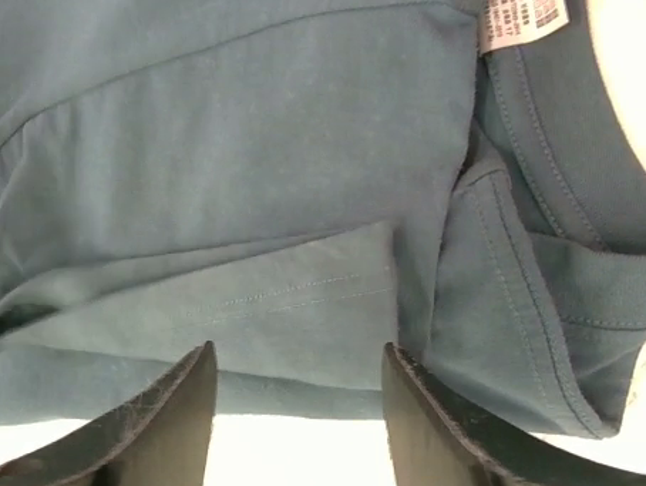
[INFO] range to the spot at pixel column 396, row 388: 133 mm.
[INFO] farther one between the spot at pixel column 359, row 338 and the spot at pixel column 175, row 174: The spot at pixel column 175, row 174.
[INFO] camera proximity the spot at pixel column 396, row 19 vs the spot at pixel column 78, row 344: The spot at pixel column 396, row 19.
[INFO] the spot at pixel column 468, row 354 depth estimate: 191 mm.
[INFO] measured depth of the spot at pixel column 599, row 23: 179 mm.
